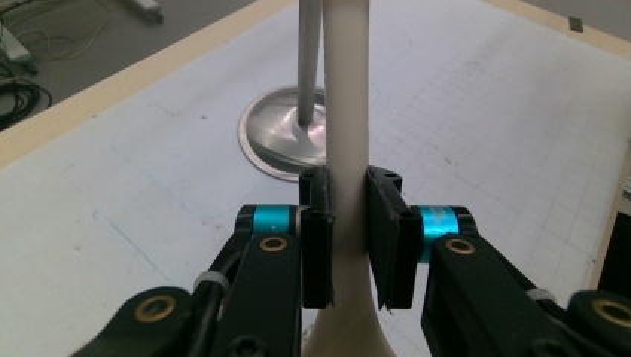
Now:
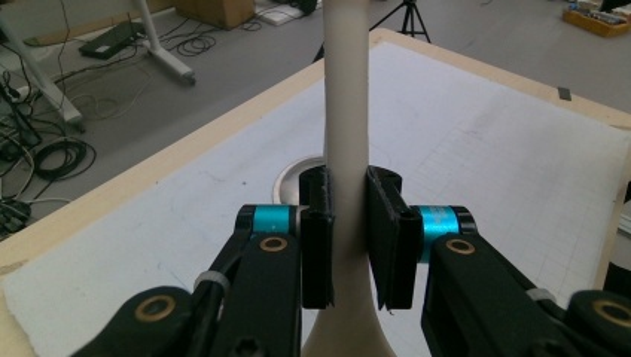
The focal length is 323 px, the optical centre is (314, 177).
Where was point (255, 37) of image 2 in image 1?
out of view
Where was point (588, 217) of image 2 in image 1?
[600, 158]
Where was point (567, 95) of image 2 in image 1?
[579, 27]
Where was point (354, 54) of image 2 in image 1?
moved
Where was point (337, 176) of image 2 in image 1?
on the gripper
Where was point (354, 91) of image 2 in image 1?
moved
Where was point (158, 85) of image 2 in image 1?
[120, 22]
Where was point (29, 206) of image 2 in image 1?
out of view
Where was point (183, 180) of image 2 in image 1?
[128, 114]
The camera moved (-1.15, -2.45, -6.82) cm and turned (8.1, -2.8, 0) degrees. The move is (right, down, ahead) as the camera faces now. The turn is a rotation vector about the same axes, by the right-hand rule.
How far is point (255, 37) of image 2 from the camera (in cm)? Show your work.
Match in image 1: out of view, so can't triangulate
Depth by eye: about 215.3 cm
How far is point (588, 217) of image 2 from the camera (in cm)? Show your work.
Match in image 1: (600, 158)
Lens distortion: small
Corrected for the turn = (600, 158) rotated by (-8.1, 2.8, 0) degrees = (630, 204)
Parallax in x = 630 - 588 = 42 px
Pixels from centre = 630 - 314 = 316 px
Depth = (focal length * move right - pixels from centre * move ahead) / parallax = (323 * (-1.15) - 316 * (-6.82)) / 42 = (-371.45 - (-2155.12)) / 42 = 1783.67 / 42 = 42.5 cm
